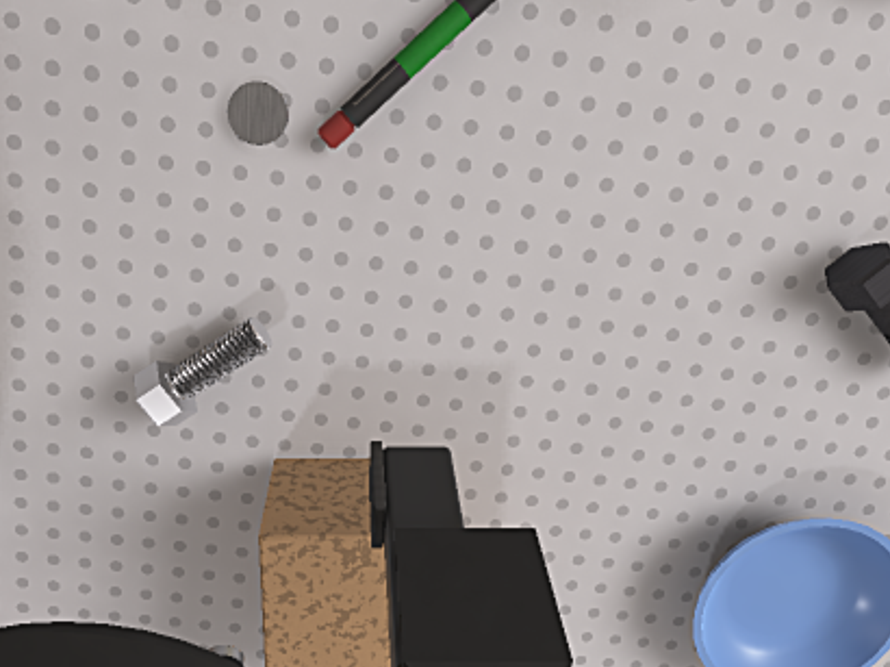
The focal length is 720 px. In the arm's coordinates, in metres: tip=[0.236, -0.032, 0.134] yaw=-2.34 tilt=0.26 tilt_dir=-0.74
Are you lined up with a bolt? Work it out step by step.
Bolt: pixel (179, 385)
Spot straight below the gripper: (250, 311)
Offset right in the image ~ -0.022 m
Offset up in the image ~ -0.021 m
Image right, in the arm's axes = (cos(yaw), sin(yaw)) = (cos(-2.34), sin(-2.34)) = (-0.696, -0.718)
Image up, in the arm's axes = (-sin(yaw), cos(yaw)) = (0.718, -0.696)
Move = offset right * image right + offset up * image up = -0.022 * (-0.696, -0.718) + (-0.021) * (0.718, -0.696) = (0.000, 0.030) m
Goal = tip + move = (0.236, -0.032) + (0.000, 0.030) = (0.236, -0.002) m
Length of the move = sqrt(0.000**2 + 0.030**2) = 0.030 m
Lined up (within 0.02 m)? 0.030 >= 0.02, so no
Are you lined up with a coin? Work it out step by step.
Coin: pixel (257, 114)
Spot straight below the gripper: (250, 311)
Offset right in the image ~ 0.004 m
Offset up in the image ~ 0.062 m
Image right, in the arm's axes = (cos(yaw), sin(yaw)) = (cos(-2.34), sin(-2.34)) = (-0.696, -0.718)
Image up, in the arm's axes = (-sin(yaw), cos(yaw)) = (0.718, -0.696)
Move = offset right * image right + offset up * image up = 0.004 * (-0.696, -0.718) + 0.062 * (0.718, -0.696) = (0.042, -0.046) m
Goal = tip + move = (0.236, -0.032) + (0.042, -0.046) = (0.278, -0.078) m
Length of the move = sqrt(0.042**2 + (-0.046)**2) = 0.062 m
Lined up (within 0.02 m)? 0.062 >= 0.02, so no
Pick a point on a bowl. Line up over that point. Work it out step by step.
Bowl: pixel (802, 609)
Spot straight below the gripper: (250, 311)
Offset right in the image ~ 0.207 m
Offset up in the image ~ -0.113 m
Image right, in the arm's axes = (cos(yaw), sin(yaw)) = (cos(-2.34), sin(-2.34)) = (-0.696, -0.718)
Image up, in the arm's axes = (-sin(yaw), cos(yaw)) = (0.718, -0.696)
Move = offset right * image right + offset up * image up = 0.207 * (-0.696, -0.718) + (-0.113) * (0.718, -0.696) = (-0.225, -0.070) m
Goal = tip + move = (0.236, -0.032) + (-0.225, -0.070) = (0.011, -0.102) m
Length of the move = sqrt((-0.225)**2 + (-0.070)**2) = 0.236 m
Already lined up (within 0.02 m)? 0.236 >= 0.02, so no
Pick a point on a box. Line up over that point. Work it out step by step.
Box: pixel (322, 572)
Spot straight below the gripper: (250, 311)
Offset right in the image ~ 0.025 m
Offset up in the image ~ -0.065 m
Image right, in the arm's axes = (cos(yaw), sin(yaw)) = (cos(-2.34), sin(-2.34)) = (-0.696, -0.718)
Image up, in the arm's axes = (-sin(yaw), cos(yaw)) = (0.718, -0.696)
Move = offset right * image right + offset up * image up = 0.025 * (-0.696, -0.718) + (-0.065) * (0.718, -0.696) = (-0.064, 0.027) m
Goal = tip + move = (0.236, -0.032) + (-0.064, 0.027) = (0.172, -0.005) m
Length of the move = sqrt((-0.064)**2 + 0.027**2) = 0.069 m
Already lined up (within 0.02 m)? 0.069 >= 0.02, so no
